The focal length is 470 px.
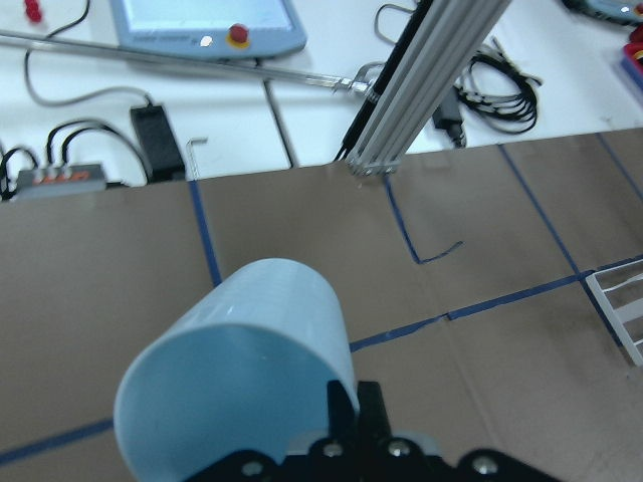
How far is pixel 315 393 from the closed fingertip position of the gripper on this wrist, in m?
0.030

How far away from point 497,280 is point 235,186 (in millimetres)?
347

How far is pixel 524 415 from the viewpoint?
1.722 feet

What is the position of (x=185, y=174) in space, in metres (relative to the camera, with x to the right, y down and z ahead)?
(-0.169, -0.084, 0.569)

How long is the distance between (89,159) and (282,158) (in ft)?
0.799

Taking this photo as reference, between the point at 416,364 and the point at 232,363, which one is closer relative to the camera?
the point at 232,363

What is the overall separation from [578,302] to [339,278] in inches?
13.25

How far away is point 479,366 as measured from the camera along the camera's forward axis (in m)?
0.533

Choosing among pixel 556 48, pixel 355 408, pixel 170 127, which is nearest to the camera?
pixel 355 408

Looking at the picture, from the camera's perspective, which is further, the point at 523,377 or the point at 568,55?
the point at 568,55

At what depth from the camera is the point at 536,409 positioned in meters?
0.532

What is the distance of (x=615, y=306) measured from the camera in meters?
0.635

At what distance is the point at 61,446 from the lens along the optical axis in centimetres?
38.4

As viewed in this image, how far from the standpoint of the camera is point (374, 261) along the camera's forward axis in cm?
54.9

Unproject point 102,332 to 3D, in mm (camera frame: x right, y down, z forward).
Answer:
(-204, 83, 430)

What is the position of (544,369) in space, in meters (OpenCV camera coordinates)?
(0.264, 0.151, 0.559)

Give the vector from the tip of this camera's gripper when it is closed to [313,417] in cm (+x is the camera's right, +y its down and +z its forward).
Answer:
(-1.6, 0.9, 1.6)

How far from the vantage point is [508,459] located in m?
0.107

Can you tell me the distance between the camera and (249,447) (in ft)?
0.551

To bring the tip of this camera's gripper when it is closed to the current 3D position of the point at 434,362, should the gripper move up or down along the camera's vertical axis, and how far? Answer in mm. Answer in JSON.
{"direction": "down", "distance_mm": 75}

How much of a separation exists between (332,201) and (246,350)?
38.0 centimetres

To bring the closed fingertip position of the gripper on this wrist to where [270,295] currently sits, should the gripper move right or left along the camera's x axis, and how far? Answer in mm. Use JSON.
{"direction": "left", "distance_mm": 30}

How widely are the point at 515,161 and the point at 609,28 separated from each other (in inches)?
26.23

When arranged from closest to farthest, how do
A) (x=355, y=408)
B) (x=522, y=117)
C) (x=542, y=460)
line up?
(x=355, y=408), (x=542, y=460), (x=522, y=117)

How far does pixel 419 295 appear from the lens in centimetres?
54.9

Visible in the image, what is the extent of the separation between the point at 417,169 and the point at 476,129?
0.247 m

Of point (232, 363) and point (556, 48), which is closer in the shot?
point (232, 363)
